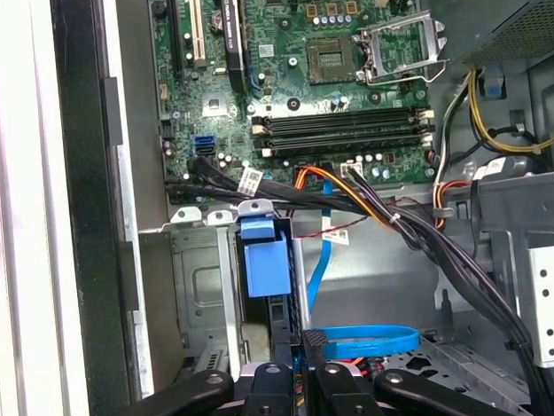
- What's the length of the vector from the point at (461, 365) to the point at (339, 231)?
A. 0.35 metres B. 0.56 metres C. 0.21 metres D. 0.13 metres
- D
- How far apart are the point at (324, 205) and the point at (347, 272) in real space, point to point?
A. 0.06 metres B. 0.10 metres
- B
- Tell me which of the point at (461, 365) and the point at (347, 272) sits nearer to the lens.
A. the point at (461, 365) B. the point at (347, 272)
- A
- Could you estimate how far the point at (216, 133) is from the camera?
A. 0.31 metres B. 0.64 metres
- A
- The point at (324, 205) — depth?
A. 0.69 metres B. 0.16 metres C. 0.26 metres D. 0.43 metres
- C
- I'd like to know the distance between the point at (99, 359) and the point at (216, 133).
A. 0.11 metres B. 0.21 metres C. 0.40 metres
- B
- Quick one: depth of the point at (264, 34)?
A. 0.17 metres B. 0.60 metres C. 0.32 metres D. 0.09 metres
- C
